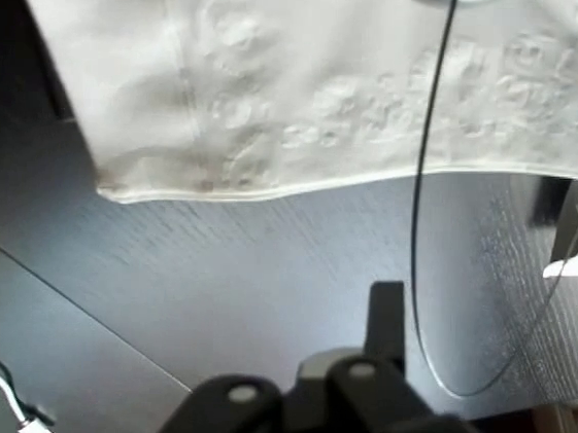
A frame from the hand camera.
(1) From this vantage point, how far off is the spot at (506,262)?
Solution: 425 millimetres.
(2) Which lies at a shorter distance from the camera: the spot at (45,201) or the spot at (245,172)?
Solution: The spot at (245,172).
(3) What is the direct line distance between the spot at (97,249) and the spot at (512,327)?
Solution: 263 millimetres.
